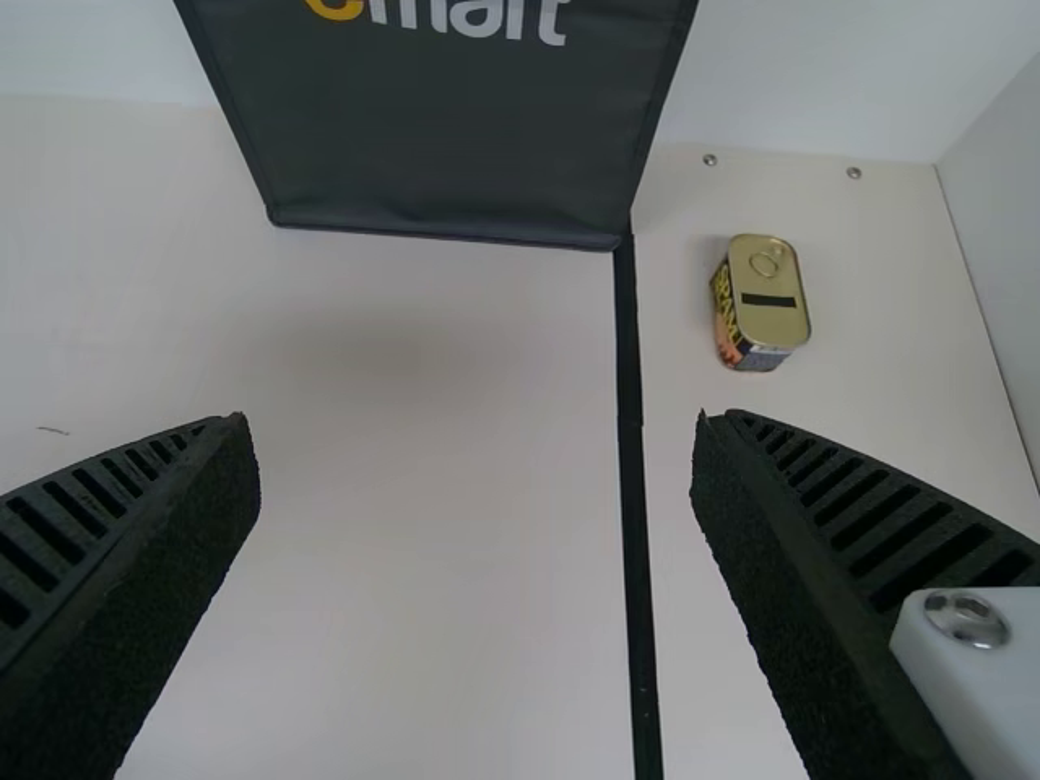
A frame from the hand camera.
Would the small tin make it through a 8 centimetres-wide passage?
yes
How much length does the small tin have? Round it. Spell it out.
eleven centimetres
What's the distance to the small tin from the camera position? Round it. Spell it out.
forty-eight centimetres
